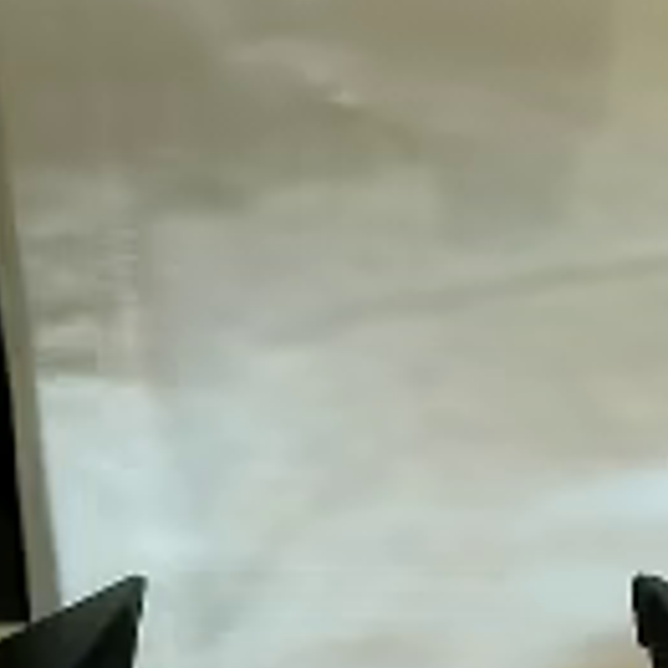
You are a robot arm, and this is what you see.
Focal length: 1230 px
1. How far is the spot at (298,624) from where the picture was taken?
Estimated at 26.0 centimetres.
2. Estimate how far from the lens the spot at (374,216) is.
About 25.0 centimetres.
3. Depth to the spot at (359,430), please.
I'd estimate 25.7 centimetres.
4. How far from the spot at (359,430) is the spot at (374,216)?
Around 4.5 centimetres.
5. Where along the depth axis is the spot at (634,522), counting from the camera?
Somewhere near 26.9 centimetres.
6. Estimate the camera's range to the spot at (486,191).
25.2 centimetres or so.
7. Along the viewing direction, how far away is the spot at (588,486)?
Somewhere near 26.6 centimetres.
